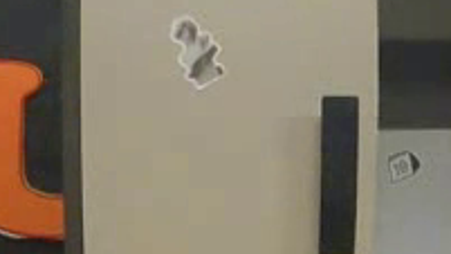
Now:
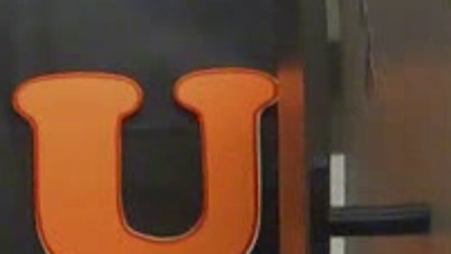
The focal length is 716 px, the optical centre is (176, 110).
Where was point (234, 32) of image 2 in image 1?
hidden
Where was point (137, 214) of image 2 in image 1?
[35, 175]
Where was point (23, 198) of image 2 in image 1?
out of view
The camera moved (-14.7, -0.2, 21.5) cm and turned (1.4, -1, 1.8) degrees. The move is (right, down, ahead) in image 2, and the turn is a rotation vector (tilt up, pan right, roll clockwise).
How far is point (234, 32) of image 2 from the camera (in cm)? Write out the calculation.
Same point in image 1: hidden, so can't triangulate
Depth by eye ≈ 86.9 cm
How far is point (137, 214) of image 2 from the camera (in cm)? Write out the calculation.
Same point in image 1: (35, 175)
Lens distortion: too large to triangulate
Depth by eye ≈ 87.1 cm
